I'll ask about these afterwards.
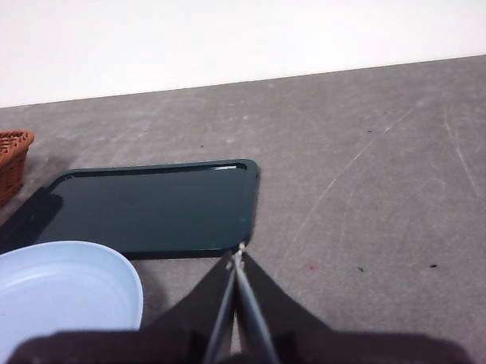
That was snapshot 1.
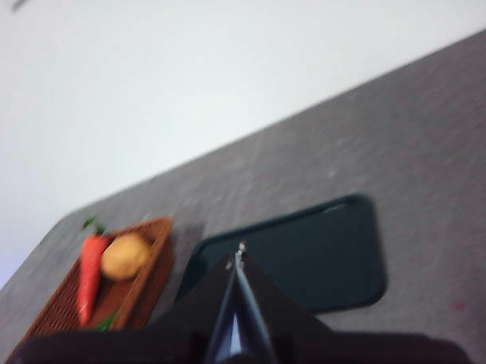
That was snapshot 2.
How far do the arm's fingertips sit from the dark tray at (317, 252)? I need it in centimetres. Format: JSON {"value_cm": 30.5}
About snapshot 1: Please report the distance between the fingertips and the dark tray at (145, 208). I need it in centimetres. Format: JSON {"value_cm": 27.3}
